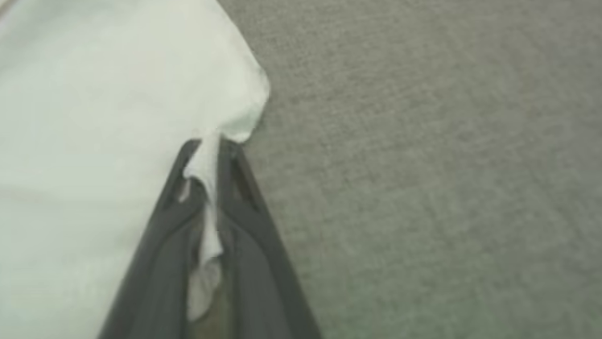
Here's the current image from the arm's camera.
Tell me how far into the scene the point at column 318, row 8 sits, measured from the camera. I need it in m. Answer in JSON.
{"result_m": 0.123}
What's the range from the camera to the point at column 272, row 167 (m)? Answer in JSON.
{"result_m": 0.098}
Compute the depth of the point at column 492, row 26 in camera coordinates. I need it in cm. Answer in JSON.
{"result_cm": 12.8}
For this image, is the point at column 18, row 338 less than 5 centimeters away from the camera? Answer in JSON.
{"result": false}
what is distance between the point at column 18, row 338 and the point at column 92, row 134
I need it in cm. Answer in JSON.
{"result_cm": 4.7}
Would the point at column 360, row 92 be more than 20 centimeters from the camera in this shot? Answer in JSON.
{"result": false}
